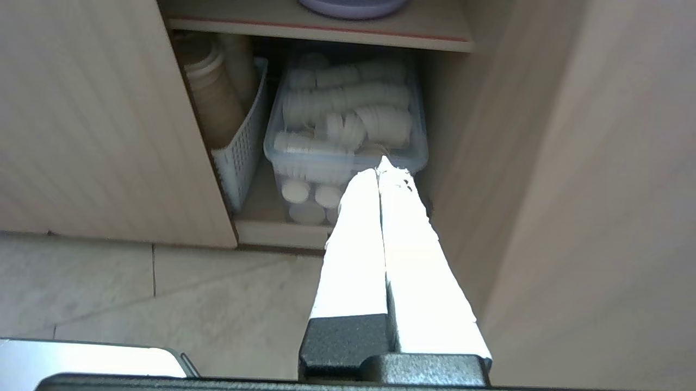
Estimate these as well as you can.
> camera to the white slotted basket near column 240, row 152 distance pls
Around 73.0 cm.
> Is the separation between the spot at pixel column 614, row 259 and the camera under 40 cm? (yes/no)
Yes.
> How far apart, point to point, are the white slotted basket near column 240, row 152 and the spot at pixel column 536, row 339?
Around 61.2 cm.
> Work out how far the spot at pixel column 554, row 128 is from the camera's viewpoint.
Around 32.2 cm.
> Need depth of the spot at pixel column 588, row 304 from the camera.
Around 29.4 cm.
